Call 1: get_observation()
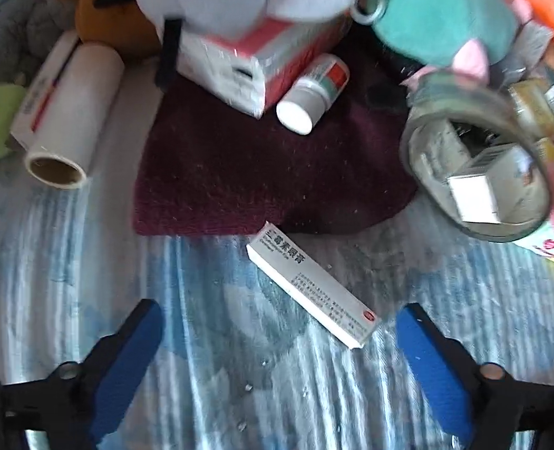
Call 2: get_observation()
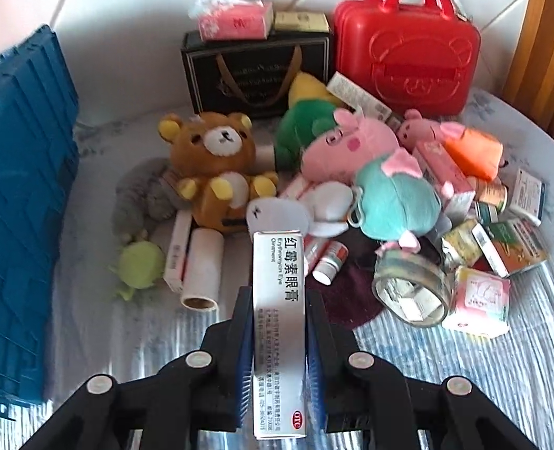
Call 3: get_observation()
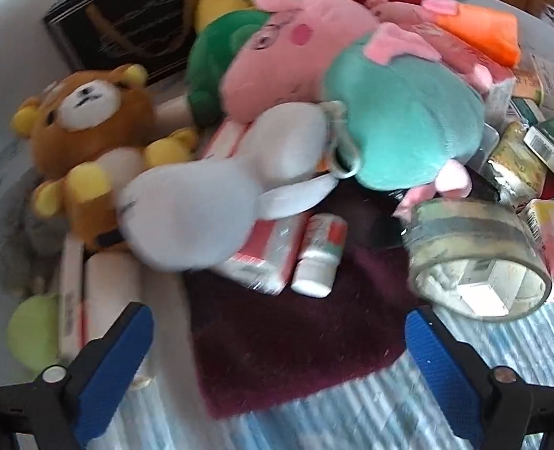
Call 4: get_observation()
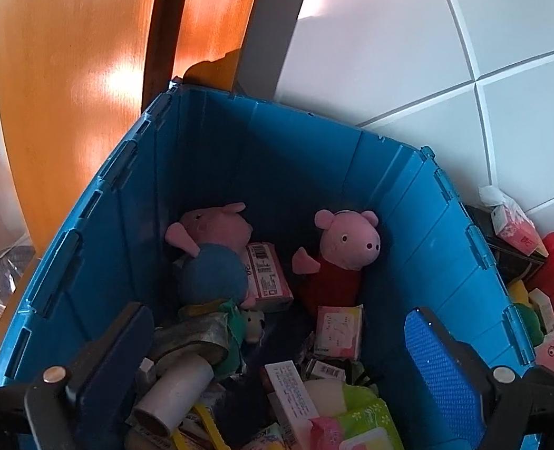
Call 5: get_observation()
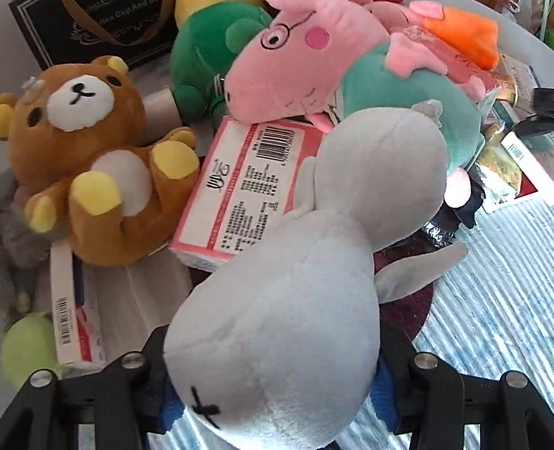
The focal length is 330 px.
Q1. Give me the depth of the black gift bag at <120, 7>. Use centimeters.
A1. 29 cm

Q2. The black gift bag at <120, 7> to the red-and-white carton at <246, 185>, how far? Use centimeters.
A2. 30 cm

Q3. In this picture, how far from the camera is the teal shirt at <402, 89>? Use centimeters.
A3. 17 cm

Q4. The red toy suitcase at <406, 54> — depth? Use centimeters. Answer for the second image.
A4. 50 cm

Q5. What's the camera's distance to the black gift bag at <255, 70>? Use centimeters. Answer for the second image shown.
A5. 54 cm

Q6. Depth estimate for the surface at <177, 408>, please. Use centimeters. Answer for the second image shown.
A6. 6 cm

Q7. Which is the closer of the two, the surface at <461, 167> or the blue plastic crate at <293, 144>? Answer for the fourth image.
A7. The blue plastic crate at <293, 144>

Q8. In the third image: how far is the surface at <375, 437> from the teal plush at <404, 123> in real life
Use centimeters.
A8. 19 cm

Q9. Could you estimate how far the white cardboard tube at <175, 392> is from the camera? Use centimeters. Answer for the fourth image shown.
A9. 28 cm

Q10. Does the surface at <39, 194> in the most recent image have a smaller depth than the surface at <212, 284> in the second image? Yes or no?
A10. Yes

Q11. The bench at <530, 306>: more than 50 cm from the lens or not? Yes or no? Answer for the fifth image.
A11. No

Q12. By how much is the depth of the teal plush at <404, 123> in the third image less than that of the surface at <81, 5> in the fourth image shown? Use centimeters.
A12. 13 cm

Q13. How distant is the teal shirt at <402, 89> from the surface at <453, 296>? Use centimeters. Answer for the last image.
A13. 17 cm

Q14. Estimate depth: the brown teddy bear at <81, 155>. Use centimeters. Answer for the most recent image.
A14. 19 cm

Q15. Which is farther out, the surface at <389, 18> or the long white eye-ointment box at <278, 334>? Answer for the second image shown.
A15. The surface at <389, 18>

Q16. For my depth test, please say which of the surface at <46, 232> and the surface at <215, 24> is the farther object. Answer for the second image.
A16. The surface at <215, 24>

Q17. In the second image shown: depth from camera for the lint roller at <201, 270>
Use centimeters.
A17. 39 cm

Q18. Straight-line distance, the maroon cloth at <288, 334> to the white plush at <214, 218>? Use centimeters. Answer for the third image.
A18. 10 cm

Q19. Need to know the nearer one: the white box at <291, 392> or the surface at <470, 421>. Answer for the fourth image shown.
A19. The surface at <470, 421>

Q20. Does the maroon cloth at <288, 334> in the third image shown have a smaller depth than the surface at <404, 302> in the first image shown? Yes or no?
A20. No

